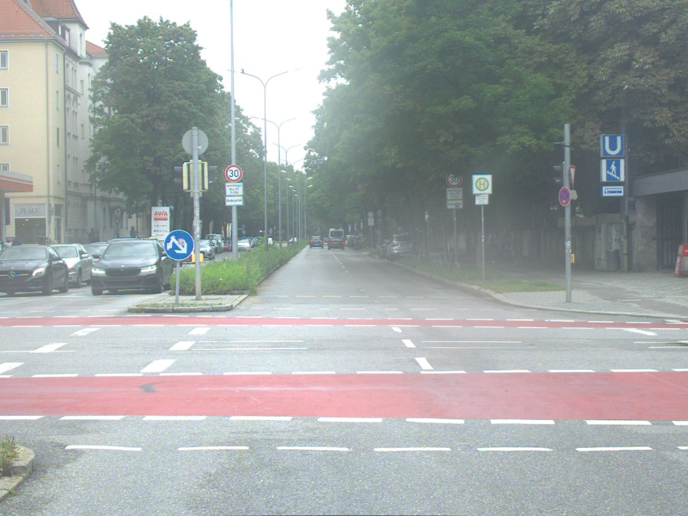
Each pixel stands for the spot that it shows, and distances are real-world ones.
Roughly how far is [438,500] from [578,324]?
16.5 meters

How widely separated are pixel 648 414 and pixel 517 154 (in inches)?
1415

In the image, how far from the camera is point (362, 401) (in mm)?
13368

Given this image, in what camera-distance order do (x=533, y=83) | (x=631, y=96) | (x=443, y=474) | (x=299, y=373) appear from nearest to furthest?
(x=443, y=474), (x=299, y=373), (x=631, y=96), (x=533, y=83)

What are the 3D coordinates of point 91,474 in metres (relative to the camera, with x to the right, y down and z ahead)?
(-1.57, 1.34, 9.13)

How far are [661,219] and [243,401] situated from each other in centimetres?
3555

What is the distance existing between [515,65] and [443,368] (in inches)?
1371

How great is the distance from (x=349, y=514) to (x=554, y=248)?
59631 mm

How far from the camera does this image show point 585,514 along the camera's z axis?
26.4ft

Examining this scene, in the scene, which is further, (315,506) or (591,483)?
(591,483)

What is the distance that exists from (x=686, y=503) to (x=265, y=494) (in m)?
2.43

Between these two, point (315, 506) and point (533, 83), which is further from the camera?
point (533, 83)

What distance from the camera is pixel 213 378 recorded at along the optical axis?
50.6 feet

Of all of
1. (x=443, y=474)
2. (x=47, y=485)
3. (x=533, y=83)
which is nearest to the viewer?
(x=47, y=485)

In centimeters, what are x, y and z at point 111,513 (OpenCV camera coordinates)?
(-126, 138, 801)

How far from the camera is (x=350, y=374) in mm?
15624

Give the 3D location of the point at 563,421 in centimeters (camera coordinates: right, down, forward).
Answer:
(176, 131, 1186)

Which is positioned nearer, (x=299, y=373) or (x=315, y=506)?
(x=315, y=506)

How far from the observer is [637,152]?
154 feet

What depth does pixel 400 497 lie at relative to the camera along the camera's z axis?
8.55m

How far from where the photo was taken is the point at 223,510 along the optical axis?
8.12 meters

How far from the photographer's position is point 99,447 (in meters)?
10.3

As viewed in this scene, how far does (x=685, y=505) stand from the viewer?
8.52m
